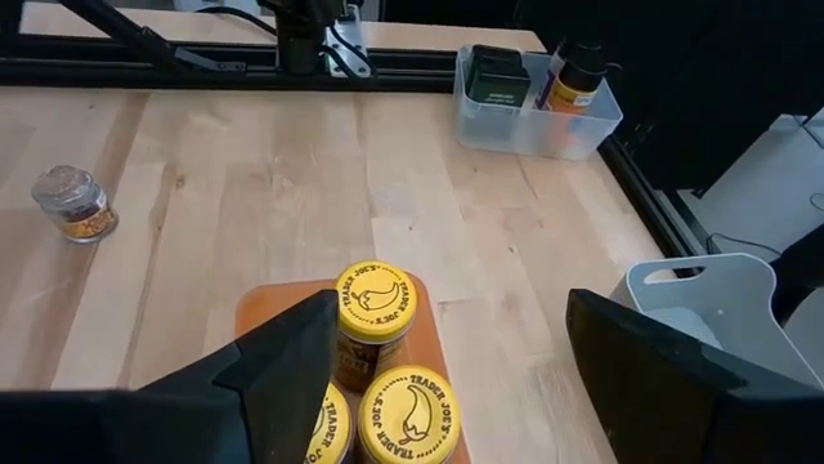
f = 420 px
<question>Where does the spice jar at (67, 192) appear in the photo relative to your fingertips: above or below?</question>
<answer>above</answer>
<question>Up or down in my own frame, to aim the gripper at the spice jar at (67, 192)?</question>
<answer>down</answer>
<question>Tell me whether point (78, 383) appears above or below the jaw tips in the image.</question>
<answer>below</answer>
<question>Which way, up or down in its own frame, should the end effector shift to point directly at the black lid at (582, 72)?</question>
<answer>up</answer>
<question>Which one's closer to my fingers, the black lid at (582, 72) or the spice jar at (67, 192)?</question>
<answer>spice jar</answer>
